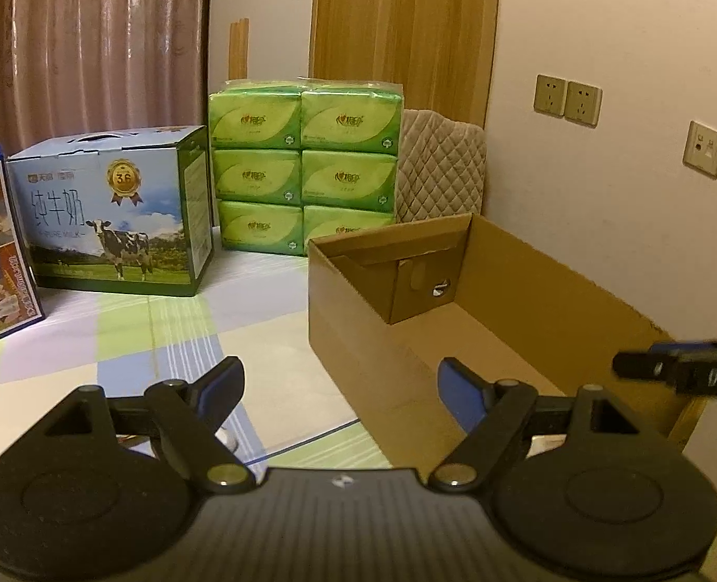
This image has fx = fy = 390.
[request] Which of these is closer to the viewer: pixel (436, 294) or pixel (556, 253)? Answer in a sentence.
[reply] Checking pixel (436, 294) against pixel (556, 253), the one with less depth is pixel (436, 294).
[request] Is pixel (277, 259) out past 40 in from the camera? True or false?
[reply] false
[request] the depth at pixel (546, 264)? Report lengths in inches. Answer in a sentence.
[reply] Along the camera's viewing axis, pixel (546, 264) is 14.4 in out.
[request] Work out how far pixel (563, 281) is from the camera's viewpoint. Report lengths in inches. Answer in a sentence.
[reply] The z-distance from the camera to pixel (563, 281) is 13.8 in.
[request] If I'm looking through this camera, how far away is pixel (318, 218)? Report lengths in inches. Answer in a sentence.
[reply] From the viewpoint of this photo, pixel (318, 218) is 21.4 in away.
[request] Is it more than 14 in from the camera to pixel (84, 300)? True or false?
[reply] true
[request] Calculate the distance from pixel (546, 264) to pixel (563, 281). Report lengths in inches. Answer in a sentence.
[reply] The real-world distance between pixel (546, 264) and pixel (563, 281) is approximately 1.0 in.
